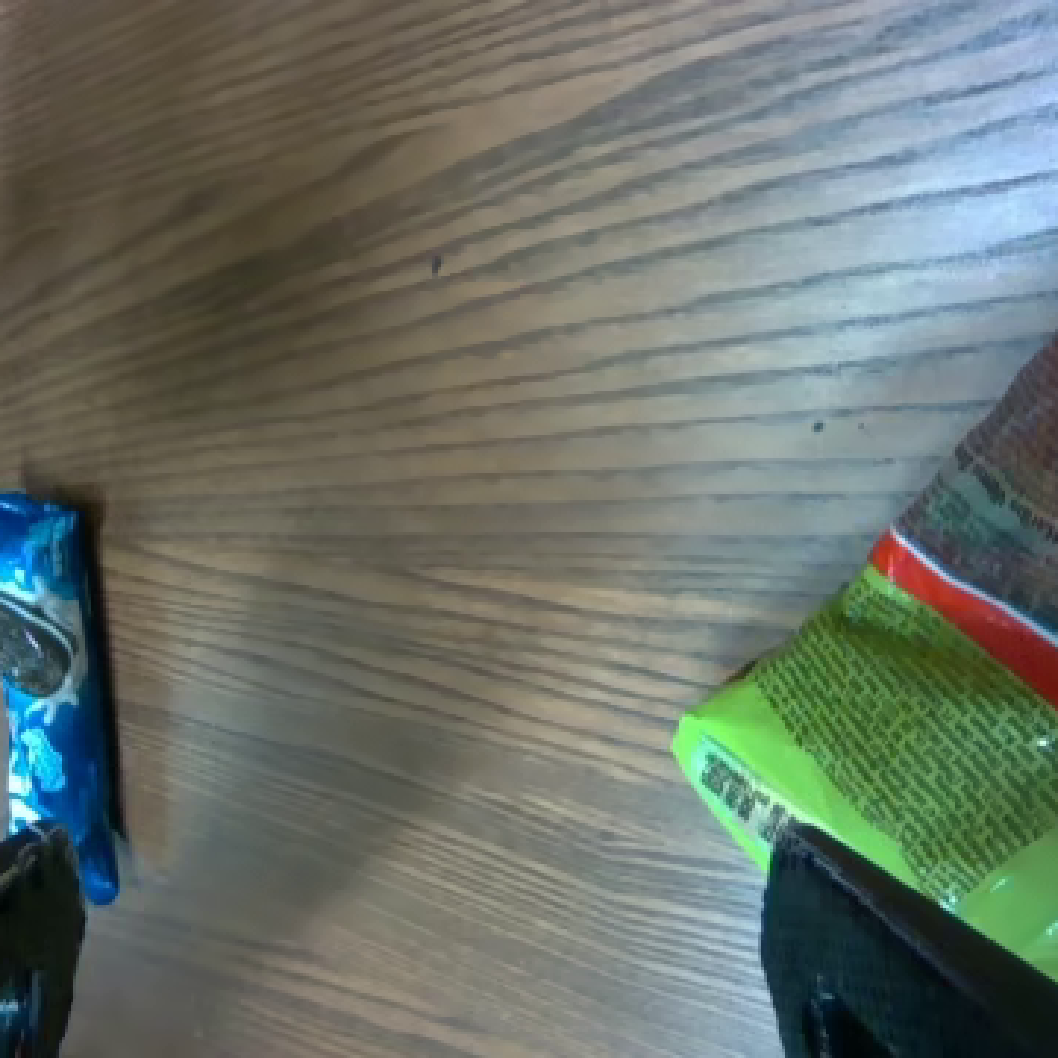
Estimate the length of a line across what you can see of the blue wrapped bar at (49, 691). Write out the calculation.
Actual size ~ 4.0 cm
Edge pixels: (4, 697), (106, 685)
Size in the image = sqrt((106 - 4)**2 + (697 - 685)**2) = 103 px
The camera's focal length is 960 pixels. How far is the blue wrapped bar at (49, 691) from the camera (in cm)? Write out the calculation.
Depth = focal length * actual size / size in the image = 960 * 4.0 / 103 = 37.3 cm
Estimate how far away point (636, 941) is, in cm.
27.0
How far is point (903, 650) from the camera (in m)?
0.181
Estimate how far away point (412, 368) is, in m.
0.265
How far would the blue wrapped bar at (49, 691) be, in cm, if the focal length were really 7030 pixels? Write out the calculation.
Depth = focal length * actual size / size in the image = 7030 * 4.0 / 103 = 273.0 cm
